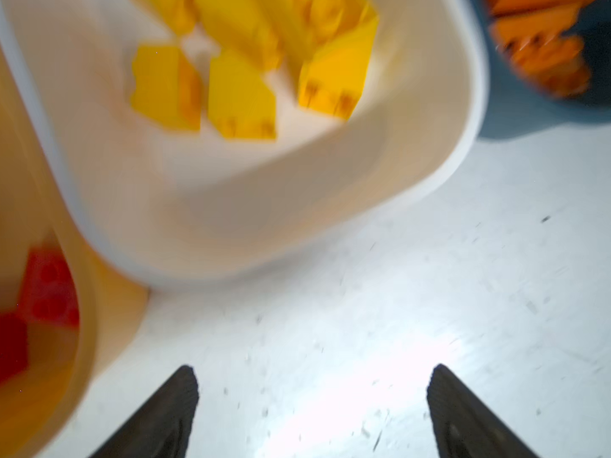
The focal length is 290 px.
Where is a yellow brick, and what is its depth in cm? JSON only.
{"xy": [240, 97], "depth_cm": 13.6}
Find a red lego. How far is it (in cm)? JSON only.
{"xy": [48, 298], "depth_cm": 13.6}
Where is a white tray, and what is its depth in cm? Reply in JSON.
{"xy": [189, 208], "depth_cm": 16.2}
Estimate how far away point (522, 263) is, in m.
0.18
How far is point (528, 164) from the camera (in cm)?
18.2
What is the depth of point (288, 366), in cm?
16.3
